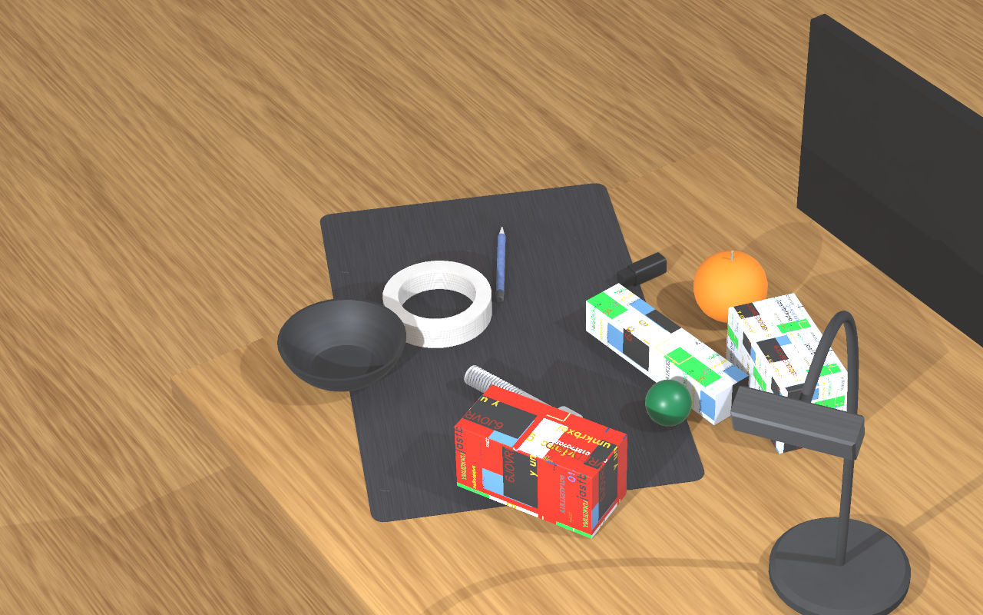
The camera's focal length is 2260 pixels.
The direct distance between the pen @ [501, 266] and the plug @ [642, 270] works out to 0.14 meters.
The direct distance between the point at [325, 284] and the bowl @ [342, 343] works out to 1.58 meters.
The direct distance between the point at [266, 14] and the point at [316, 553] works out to 2.57 meters.
